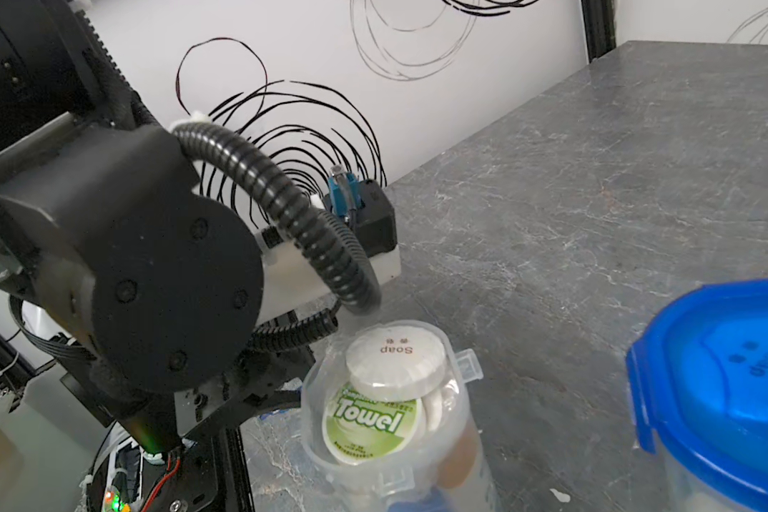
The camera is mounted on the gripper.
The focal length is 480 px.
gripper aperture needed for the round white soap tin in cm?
About 4.6 cm
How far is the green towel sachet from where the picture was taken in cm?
About 20.4 cm
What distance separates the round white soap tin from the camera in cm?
About 21.4 cm
